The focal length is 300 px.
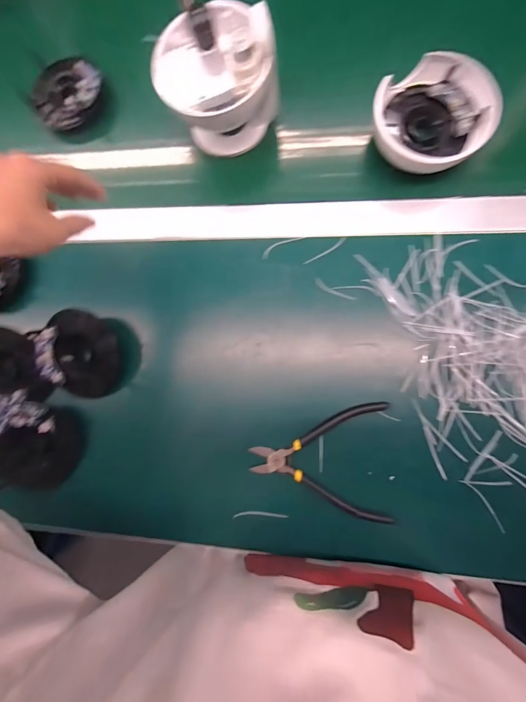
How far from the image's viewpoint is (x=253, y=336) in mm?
337

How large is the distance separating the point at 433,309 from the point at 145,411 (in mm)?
354

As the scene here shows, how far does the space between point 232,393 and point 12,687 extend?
248 mm

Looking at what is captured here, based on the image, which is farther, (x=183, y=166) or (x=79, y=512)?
(x=183, y=166)

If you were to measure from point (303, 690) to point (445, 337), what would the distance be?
0.30 m

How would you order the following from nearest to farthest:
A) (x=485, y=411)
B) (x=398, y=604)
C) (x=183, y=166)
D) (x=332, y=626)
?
(x=332, y=626) < (x=398, y=604) < (x=485, y=411) < (x=183, y=166)

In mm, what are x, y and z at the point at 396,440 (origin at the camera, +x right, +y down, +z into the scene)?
(139, 93, 307)

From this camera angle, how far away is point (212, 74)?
11.89 inches

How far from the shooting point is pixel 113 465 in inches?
14.00

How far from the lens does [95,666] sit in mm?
179

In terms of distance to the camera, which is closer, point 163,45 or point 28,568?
point 28,568

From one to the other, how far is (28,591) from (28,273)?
0.35 m

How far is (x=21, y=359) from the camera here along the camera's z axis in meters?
0.36

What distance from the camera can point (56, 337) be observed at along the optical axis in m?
0.34

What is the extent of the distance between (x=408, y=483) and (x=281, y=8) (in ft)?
2.75

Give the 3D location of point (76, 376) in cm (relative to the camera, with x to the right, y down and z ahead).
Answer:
(-21.9, 3.0, 34.8)

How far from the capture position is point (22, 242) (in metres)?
0.21

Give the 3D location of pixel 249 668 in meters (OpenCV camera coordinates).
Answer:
(-0.007, 0.175, 0.164)

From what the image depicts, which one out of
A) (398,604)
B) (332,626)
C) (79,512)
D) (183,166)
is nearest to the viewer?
(332,626)

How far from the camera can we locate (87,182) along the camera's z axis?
0.26 meters

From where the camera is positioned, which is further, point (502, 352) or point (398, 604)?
point (502, 352)

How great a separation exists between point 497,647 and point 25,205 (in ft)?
1.40

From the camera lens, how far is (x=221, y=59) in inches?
11.64
